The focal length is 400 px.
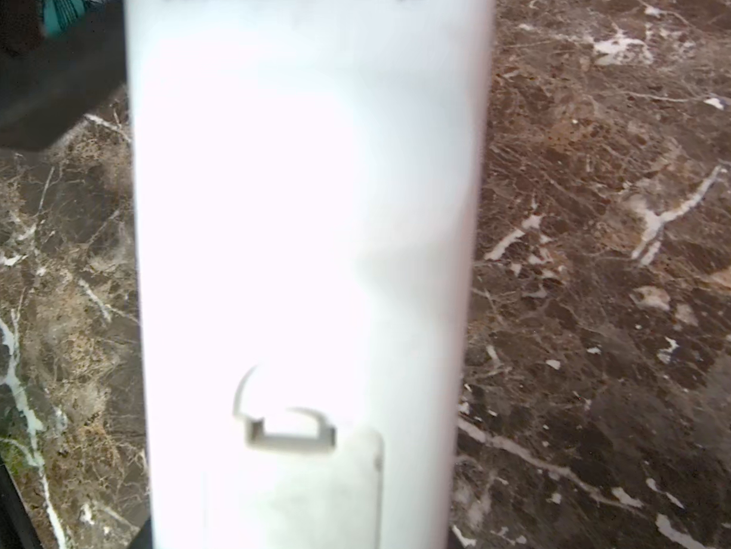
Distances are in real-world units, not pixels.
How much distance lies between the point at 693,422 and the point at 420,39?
23.6 cm

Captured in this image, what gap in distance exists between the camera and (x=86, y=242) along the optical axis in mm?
286

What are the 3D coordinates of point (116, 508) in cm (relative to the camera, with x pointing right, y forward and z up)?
(-14.9, 21.3, -13.1)

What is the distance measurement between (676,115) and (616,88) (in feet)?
0.115

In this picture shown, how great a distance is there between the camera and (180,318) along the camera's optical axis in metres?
0.050

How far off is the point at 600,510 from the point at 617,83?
23.3 centimetres

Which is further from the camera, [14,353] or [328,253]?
[14,353]

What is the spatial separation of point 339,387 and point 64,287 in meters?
0.317

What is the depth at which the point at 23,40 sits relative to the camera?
73 mm

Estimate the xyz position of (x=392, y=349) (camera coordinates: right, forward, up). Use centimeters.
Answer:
(0.3, 5.4, -0.9)

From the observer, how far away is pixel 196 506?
53 millimetres

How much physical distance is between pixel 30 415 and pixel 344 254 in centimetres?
31.0

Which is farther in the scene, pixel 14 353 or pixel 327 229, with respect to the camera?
pixel 14 353

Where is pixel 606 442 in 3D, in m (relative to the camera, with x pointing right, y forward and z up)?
(0.112, 0.214, -0.075)

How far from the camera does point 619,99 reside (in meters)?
0.285

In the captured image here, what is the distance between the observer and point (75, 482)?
220 mm

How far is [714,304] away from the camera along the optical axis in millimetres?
235

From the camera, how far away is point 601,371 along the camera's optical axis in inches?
8.91

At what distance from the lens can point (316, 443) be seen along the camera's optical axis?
0.054 m

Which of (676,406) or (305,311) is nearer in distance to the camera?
(305,311)

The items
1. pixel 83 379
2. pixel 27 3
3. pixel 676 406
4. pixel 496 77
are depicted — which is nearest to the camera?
pixel 27 3

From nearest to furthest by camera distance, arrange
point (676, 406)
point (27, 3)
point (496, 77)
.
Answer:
point (27, 3) < point (676, 406) < point (496, 77)
